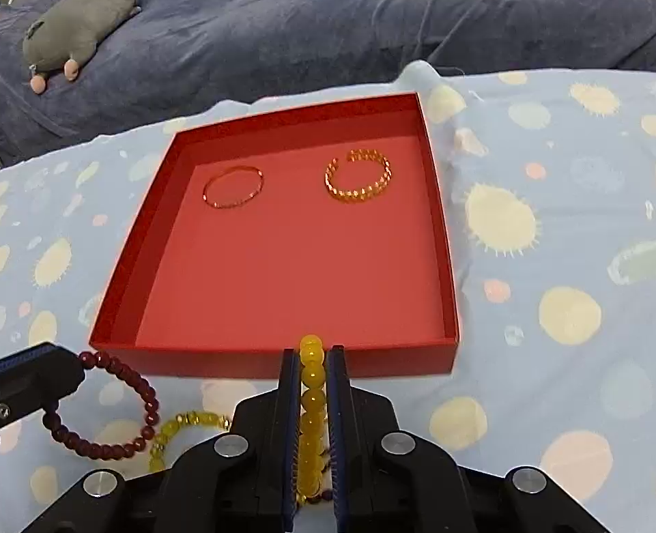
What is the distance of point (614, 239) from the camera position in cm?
27.8

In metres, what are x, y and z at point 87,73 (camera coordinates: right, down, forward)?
(-0.632, -0.510, 0.904)

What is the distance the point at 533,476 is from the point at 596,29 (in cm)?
99.6

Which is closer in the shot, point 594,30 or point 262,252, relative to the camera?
point 262,252

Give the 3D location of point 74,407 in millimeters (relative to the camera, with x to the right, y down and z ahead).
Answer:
(-206, 116, 287)

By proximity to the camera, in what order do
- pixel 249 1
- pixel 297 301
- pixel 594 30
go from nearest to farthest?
1. pixel 297 301
2. pixel 594 30
3. pixel 249 1

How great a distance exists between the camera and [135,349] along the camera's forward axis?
0.817 ft

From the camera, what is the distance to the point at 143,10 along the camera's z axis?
3.550 ft

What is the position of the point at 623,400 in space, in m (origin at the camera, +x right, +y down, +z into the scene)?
(0.188, 0.085, 0.211)

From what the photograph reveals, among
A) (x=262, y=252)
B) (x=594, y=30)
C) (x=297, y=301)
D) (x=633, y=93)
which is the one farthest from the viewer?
(x=594, y=30)

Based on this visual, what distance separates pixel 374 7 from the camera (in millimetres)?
763

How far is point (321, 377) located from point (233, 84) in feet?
2.962

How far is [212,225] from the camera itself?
372 millimetres

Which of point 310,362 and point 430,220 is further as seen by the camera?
point 430,220

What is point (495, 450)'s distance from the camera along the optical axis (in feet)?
0.714

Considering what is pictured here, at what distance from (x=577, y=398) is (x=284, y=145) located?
33.8 cm

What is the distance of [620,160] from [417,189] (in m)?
0.206

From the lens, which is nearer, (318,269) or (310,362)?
(310,362)

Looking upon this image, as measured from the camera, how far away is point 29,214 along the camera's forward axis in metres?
0.469

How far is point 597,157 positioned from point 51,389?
16.98 inches

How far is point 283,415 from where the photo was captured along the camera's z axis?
89 mm

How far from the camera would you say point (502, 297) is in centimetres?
27.3

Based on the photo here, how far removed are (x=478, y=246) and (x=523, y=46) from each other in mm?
720
